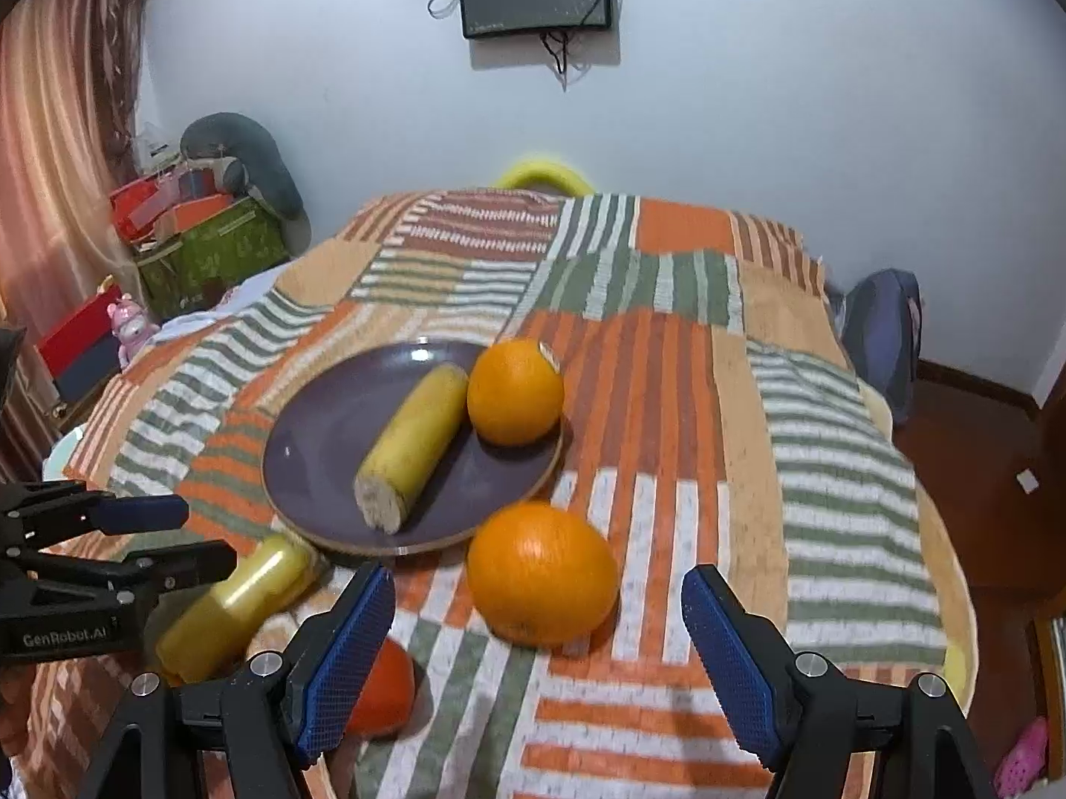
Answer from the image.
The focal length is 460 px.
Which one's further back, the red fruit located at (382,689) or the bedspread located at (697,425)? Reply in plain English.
Of the red fruit located at (382,689) and the bedspread located at (697,425), the one farther from the camera is the bedspread.
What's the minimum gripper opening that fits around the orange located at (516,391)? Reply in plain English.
Width-wise, the orange located at (516,391) comes in at 5.7 cm.
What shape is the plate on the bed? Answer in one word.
Round
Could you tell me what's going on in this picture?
A black gripper with blue pads is held over a bed with a striped patchwork cover, where fruit and yellow cylindrical pieces of food lie on and around a dark plate.
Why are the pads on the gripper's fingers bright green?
The pads are blue, not bright green.
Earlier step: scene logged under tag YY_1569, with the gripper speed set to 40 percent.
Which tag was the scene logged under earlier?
Tag YY_1569
